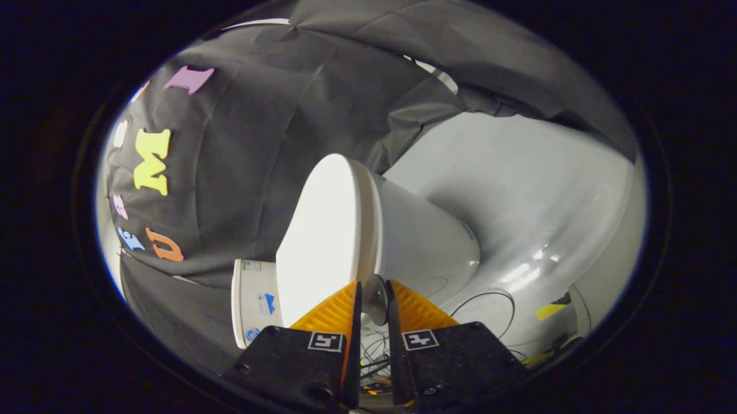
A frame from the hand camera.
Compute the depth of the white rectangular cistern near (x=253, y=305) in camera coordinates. 367 mm
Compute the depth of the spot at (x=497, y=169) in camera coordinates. 466 mm
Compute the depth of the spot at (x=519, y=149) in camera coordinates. 409 mm
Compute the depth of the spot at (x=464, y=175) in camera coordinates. 563 mm
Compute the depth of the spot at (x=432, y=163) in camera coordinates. 703 mm
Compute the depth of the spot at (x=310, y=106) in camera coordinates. 677 mm
